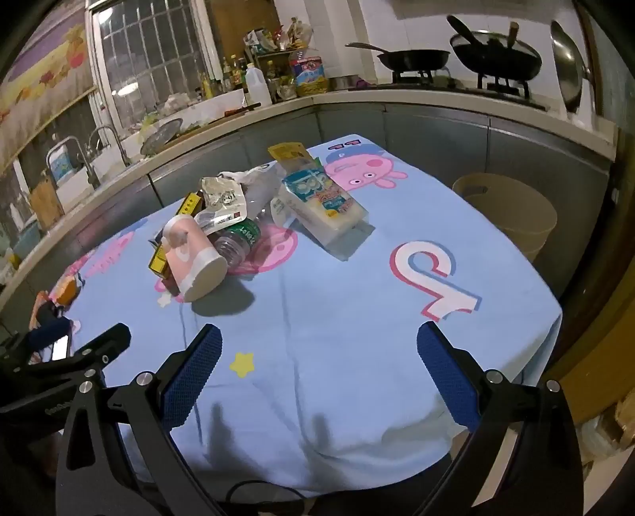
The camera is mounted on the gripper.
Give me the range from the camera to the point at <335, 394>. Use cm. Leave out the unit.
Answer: 17.2
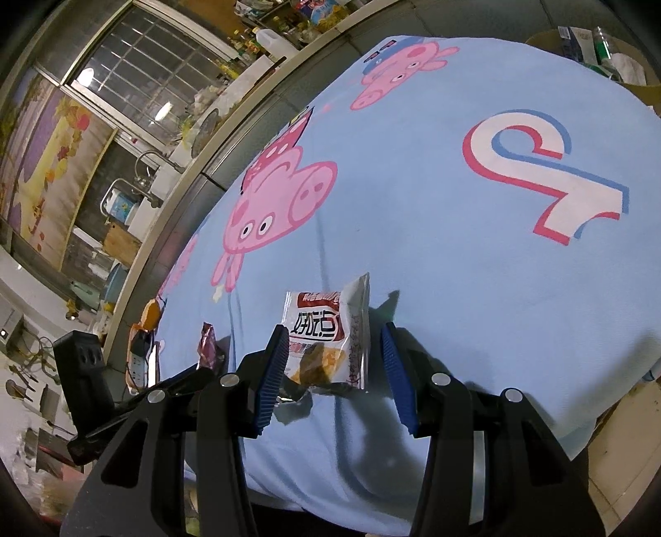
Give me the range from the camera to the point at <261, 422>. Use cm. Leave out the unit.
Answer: 6.9
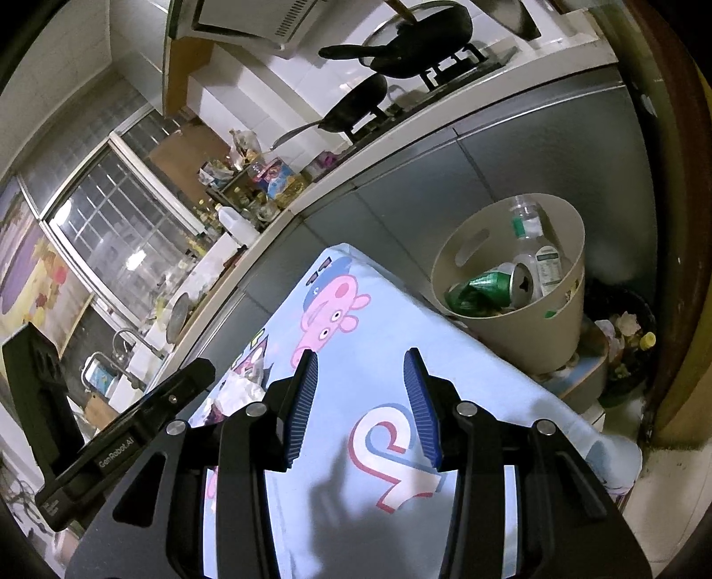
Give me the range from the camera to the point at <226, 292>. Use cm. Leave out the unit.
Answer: 91.4
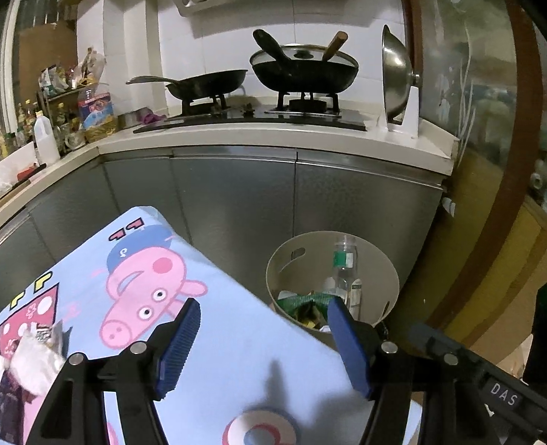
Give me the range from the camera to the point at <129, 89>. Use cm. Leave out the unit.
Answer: 94.5
